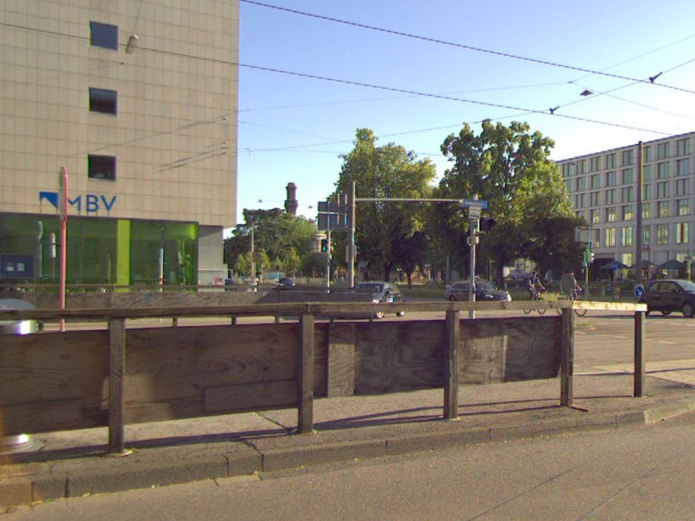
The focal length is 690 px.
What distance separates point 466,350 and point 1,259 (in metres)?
30.0

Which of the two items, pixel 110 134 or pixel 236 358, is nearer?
pixel 236 358

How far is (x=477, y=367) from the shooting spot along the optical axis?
21.6 ft

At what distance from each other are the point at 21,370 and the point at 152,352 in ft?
2.79

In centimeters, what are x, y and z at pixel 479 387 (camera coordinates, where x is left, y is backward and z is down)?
(-157, -796, 145)

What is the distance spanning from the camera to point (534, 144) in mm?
67329

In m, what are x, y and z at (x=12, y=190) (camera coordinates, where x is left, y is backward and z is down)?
(16.11, -36.58, -3.27)

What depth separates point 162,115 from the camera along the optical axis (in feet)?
128

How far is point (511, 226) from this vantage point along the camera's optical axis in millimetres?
60256

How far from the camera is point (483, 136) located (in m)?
67.4

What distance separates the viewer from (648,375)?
8981mm

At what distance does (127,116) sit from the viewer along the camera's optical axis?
38.5 meters

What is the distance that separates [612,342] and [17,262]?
26806 mm

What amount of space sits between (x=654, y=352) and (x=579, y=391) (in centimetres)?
564

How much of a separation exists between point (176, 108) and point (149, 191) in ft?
15.2

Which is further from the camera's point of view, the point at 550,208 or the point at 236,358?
the point at 550,208

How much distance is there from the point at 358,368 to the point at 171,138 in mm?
35302

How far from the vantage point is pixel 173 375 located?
5497 millimetres

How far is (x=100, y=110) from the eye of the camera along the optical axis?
125ft

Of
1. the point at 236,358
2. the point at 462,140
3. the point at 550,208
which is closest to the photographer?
the point at 236,358

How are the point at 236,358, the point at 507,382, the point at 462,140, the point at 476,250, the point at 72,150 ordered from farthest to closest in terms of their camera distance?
the point at 476,250
the point at 462,140
the point at 72,150
the point at 507,382
the point at 236,358

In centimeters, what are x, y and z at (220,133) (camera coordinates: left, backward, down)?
(698, -4033, -684)

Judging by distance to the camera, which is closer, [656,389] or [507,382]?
[656,389]
